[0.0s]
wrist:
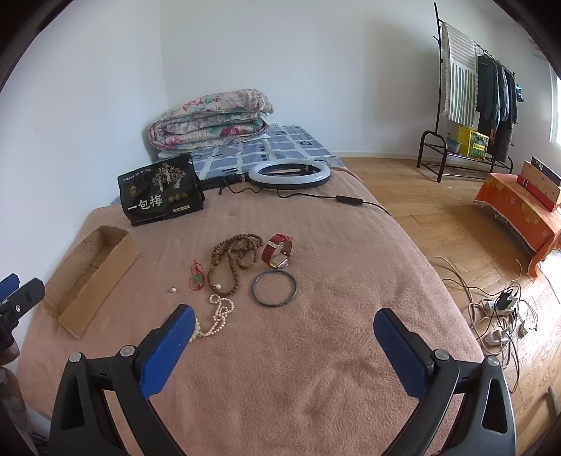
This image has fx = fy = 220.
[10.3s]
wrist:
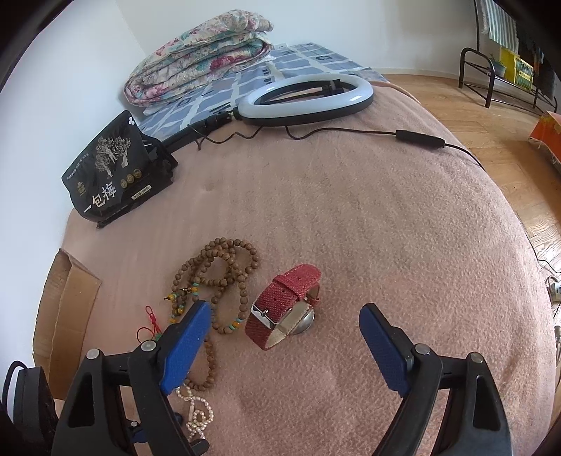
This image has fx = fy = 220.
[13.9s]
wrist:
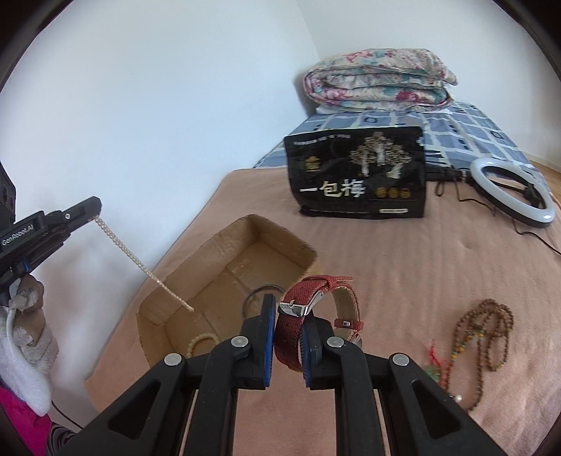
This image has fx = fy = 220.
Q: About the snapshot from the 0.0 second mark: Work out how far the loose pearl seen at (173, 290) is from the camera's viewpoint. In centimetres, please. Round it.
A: roughly 33 cm
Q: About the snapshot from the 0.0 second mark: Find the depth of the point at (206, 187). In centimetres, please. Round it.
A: roughly 63 cm
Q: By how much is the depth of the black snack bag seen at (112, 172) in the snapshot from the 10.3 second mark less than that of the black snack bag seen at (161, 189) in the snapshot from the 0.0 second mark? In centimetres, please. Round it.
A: 22 cm
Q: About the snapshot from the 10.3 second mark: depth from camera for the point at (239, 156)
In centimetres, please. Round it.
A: roughly 30 cm
